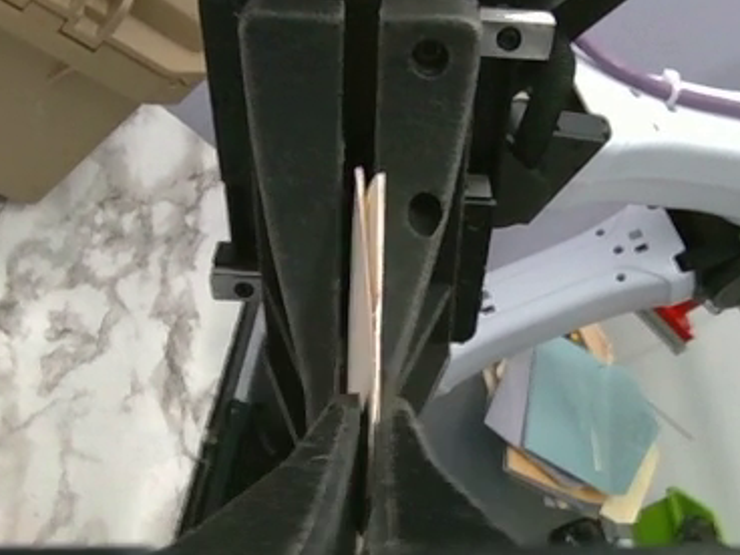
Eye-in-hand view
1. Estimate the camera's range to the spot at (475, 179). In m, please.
0.215 metres
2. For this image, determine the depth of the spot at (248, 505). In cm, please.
9.1 centimetres
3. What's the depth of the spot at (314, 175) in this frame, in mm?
174 millimetres
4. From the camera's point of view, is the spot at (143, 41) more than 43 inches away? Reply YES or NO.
NO
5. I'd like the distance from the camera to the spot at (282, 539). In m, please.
0.081 metres
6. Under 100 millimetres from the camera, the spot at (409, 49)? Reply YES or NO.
NO
